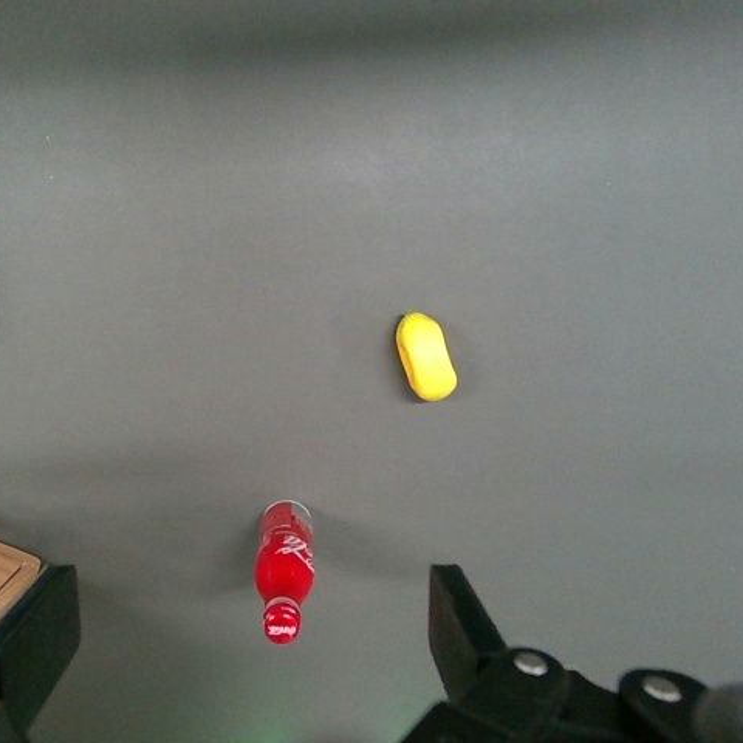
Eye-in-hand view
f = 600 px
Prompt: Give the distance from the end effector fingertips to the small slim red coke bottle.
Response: 36.7 cm

